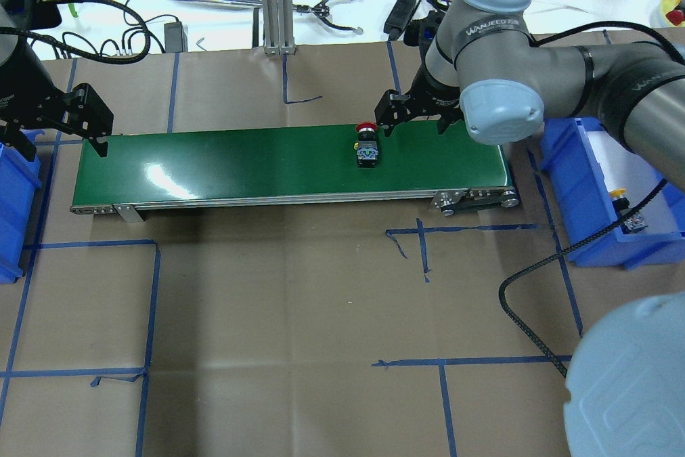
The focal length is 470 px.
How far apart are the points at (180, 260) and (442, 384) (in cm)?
50.1
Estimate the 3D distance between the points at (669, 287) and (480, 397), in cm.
39.2
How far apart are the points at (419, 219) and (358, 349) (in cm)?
27.5
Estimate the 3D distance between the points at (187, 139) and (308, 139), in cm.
22.9
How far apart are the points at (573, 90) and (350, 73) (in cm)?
61.7
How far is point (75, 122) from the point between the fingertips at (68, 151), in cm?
7.6
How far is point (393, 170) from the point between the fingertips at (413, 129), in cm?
8.6
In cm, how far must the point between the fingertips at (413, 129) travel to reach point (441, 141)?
10.2
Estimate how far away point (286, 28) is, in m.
1.00
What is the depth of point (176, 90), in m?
1.04
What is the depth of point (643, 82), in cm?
43.6
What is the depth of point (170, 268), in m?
0.87
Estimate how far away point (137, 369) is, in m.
0.80
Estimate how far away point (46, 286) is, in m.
0.87
